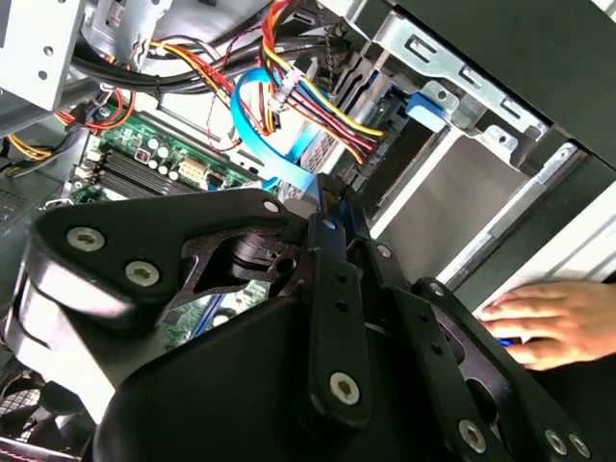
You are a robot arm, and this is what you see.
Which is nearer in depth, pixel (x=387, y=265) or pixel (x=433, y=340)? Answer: pixel (x=433, y=340)
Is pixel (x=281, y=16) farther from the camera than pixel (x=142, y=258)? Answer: Yep.
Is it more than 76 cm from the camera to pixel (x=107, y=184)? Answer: Nope.
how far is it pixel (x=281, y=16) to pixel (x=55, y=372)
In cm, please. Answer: 15.8
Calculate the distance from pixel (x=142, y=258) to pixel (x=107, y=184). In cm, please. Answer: 28.6
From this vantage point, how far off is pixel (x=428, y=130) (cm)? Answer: 17.0
